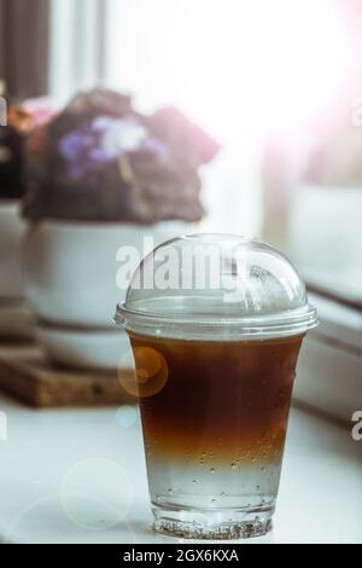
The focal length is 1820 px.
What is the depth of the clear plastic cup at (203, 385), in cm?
87.1
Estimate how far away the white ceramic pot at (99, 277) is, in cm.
123.4
